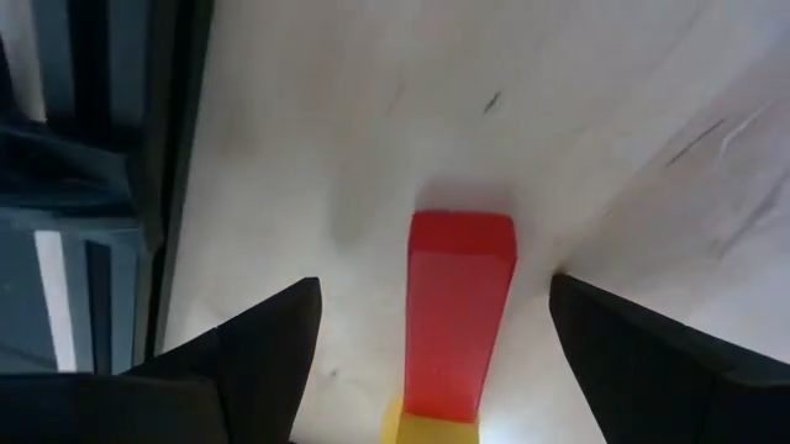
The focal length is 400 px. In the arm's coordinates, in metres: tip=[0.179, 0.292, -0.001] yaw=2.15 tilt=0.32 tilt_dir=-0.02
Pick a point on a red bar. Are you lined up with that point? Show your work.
Red bar: at (457, 307)
Spot straight below the gripper: (435, 296)
Gap right in the image ≈ 0.006 m
Gap up in the image ≈ 0.004 m
Image right, in the arm's axes = (cos(yaw), sin(yaw)) = (cos(2.15), sin(2.15)) = (-0.547, 0.837)
Image up, in the arm's axes = (-sin(yaw), cos(yaw)) = (-0.837, -0.547)
Move = gap right × image right + gap up × image up = 0.006 × (-0.547, 0.837) + 0.004 × (-0.837, -0.547) = (-0.007, 0.003) m
New position = tip + move = (0.179, 0.292) + (-0.007, 0.003) = (0.172, 0.295) m
Distance to move = √((-0.007)² + 0.003²) = 0.008 m
Lined up (within 0.02 m)? 0.008 < 0.02, so yes
